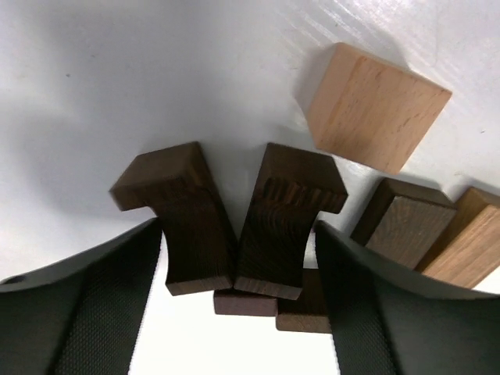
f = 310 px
If a lamp at the camera lit two equally pale objects, which would get more light, the dark block located at [406, 223] or the light tan block located at [375, 105]?
The light tan block
Was the camera aimed too far right to have the light tan block located at [375, 105] centred?
No
If you were moving the dark block located at [406, 223] instead, would you move it right or left, as the camera sees it, to put it dead centre?
Left
Starting from the centre of the picture, which direction leads away from the dark block located at [406, 223], right or left?
Left
